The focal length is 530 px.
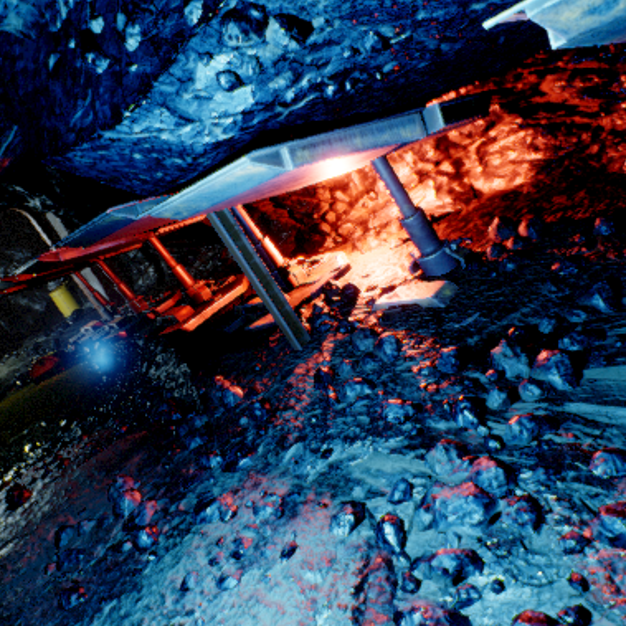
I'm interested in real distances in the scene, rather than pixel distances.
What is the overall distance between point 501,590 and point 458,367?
1.82 metres

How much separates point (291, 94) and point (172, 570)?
3.17m

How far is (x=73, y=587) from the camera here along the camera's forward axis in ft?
12.5

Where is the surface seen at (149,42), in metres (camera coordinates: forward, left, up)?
(2.60, 0.84, 1.38)

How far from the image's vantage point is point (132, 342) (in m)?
10.8

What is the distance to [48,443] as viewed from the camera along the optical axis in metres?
7.28

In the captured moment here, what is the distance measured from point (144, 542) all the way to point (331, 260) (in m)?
5.03

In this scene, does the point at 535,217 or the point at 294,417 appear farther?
the point at 535,217

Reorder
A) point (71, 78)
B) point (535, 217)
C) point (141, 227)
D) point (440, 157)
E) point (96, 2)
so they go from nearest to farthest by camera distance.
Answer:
point (96, 2), point (71, 78), point (535, 217), point (141, 227), point (440, 157)

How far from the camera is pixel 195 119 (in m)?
3.07

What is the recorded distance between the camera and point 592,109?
6190 mm

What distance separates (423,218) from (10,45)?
388 centimetres

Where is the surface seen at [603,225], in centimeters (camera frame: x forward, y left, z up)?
(486, -252, 77)

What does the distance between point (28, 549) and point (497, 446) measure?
4.25 metres

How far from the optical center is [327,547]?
3224mm

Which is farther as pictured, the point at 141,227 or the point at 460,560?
the point at 141,227

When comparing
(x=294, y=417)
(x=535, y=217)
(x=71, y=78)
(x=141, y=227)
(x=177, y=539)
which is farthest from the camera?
(x=141, y=227)

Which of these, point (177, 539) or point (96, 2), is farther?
point (177, 539)

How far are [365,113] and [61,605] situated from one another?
13.8 ft

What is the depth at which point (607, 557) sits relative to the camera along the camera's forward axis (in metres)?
2.48

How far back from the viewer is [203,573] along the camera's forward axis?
341 cm

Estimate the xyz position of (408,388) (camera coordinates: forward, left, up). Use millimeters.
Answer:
(4254, -734, -593)

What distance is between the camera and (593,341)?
382 cm
